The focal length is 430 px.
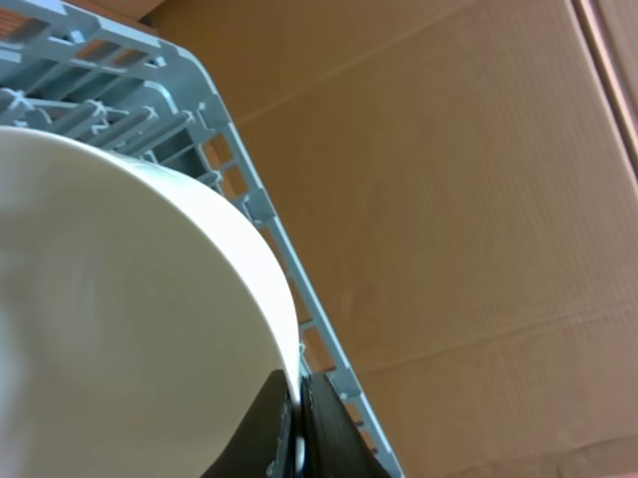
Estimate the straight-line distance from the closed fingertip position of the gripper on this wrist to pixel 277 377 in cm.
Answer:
1.0

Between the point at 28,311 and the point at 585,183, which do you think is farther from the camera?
the point at 585,183

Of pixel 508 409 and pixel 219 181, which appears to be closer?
pixel 219 181

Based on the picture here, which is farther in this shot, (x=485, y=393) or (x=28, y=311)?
(x=485, y=393)

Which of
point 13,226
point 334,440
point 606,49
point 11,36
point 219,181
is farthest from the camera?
point 606,49

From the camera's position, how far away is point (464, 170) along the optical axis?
0.502m

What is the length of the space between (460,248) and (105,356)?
17.79 inches

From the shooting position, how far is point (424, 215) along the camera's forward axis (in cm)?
52.2

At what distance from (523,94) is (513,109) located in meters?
0.017

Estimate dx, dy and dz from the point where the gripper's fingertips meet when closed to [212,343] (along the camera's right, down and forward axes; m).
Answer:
(-0.028, -0.002, 0.039)

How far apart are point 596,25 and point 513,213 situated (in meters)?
0.203

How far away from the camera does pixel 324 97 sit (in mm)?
521

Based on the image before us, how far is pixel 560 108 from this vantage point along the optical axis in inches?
18.44

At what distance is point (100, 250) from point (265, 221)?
0.862 feet

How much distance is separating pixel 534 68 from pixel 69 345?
0.502 metres

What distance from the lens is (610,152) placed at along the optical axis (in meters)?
0.468

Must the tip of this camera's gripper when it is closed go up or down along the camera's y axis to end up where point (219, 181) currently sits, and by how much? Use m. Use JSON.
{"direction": "up", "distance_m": 0.087}

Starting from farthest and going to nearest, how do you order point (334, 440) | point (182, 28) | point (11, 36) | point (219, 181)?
point (182, 28)
point (219, 181)
point (11, 36)
point (334, 440)

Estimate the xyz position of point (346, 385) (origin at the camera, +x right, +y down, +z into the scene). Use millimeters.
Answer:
(25, 140, 413)

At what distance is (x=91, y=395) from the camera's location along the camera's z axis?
0.442ft

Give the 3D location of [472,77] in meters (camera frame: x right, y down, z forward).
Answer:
(0.168, -0.178, 0.480)

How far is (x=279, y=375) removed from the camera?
0.089 m

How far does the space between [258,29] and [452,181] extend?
0.975ft

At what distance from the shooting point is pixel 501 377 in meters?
0.542

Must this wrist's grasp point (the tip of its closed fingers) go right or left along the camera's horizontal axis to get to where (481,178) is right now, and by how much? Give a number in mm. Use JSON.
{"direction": "right", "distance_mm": 190}

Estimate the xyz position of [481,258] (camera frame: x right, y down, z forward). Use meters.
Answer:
(0.191, 0.023, 0.518)

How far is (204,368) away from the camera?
0.444 feet
